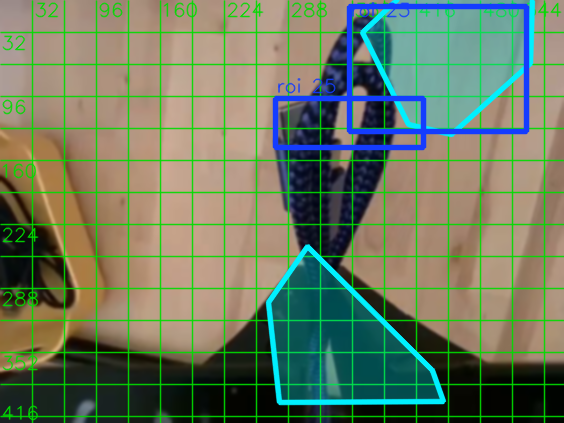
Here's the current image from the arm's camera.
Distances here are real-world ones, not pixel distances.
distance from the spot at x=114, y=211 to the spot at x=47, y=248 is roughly 7.1 cm
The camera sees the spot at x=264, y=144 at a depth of 34.1 cm.
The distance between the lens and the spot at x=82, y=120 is 36.1 cm.
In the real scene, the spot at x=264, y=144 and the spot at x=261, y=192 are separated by 4.3 cm, point to point.
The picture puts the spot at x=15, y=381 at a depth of 3.5 cm.
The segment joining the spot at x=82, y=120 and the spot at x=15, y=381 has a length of 37.8 cm.
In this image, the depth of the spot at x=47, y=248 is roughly 36.4 cm.
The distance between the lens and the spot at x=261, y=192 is 34.7 cm.
